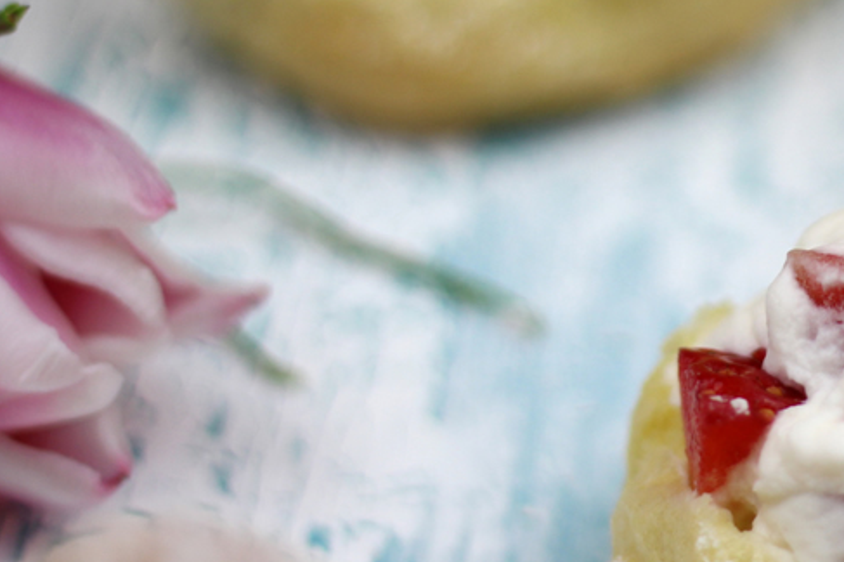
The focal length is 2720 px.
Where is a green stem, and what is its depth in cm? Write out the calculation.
Position in the image: (359, 243)
Edges: (175, 163), (541, 325)
Apparent span = √((541 - 175)² + (325 - 163)²) = 400 px
Real span ≈ 3.5 cm
Distance = focal length · real span / apparent span = 2720 · 3.5 / 400 = 23.8 cm
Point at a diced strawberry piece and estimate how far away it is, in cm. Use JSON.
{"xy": [725, 413], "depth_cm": 19.6}
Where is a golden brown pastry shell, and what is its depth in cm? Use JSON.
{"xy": [467, 16], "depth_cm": 25.4}
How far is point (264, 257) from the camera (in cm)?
24.4
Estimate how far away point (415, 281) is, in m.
0.242
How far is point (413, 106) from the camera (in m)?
0.257
